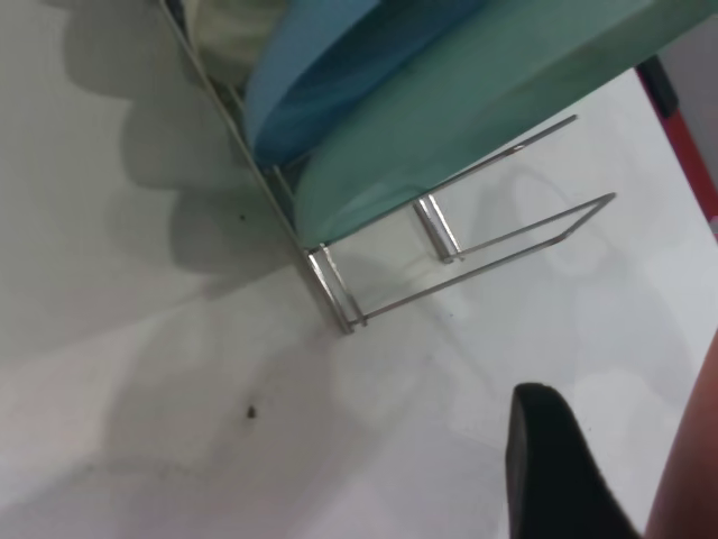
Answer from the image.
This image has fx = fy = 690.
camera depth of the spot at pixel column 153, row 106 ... 0.267 m.
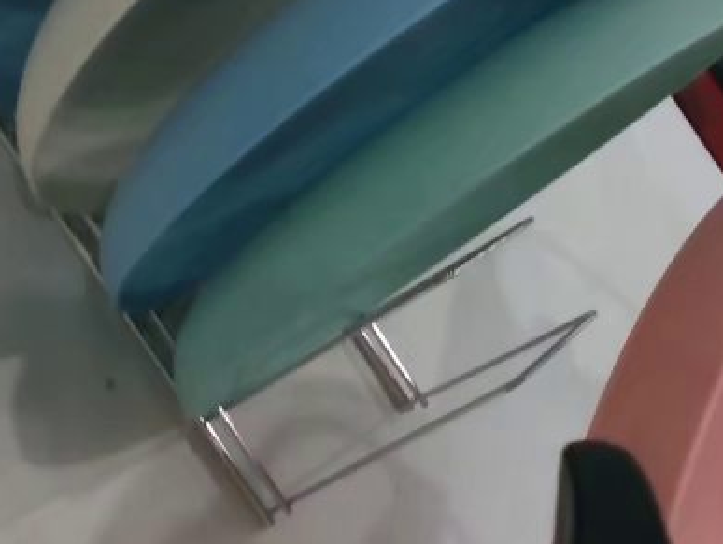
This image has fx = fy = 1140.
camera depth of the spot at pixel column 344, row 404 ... 0.413 m.
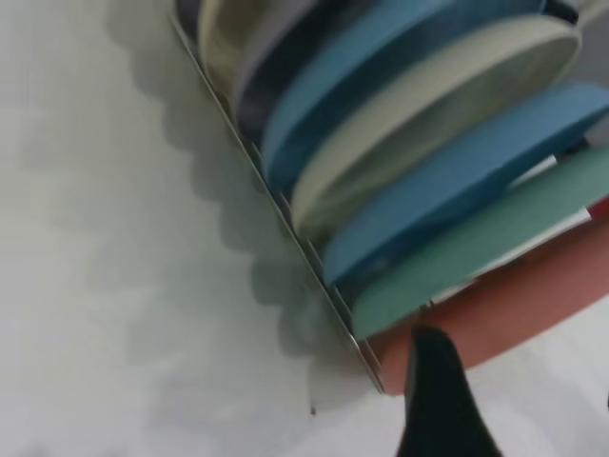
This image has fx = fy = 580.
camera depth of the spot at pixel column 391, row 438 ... 0.394 m.
